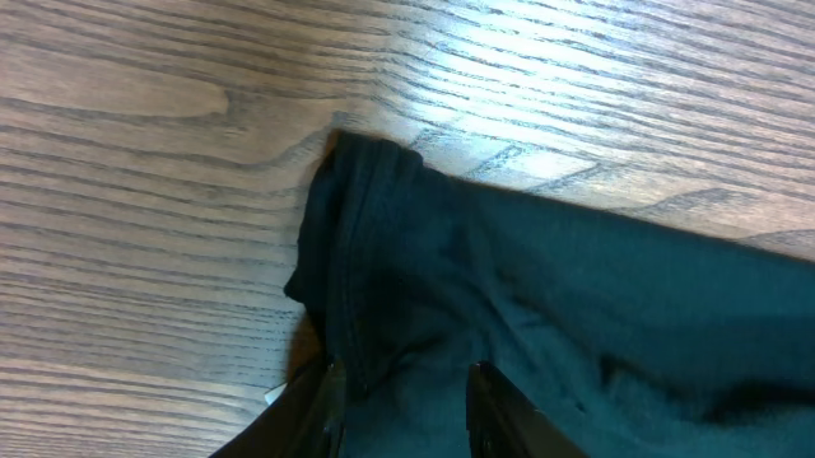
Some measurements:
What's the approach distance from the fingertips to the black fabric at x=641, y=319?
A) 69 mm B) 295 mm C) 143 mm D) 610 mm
A)
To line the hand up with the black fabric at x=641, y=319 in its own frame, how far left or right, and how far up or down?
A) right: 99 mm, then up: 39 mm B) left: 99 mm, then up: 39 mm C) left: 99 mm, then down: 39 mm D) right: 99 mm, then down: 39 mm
D)
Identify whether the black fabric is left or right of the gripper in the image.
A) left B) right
B)
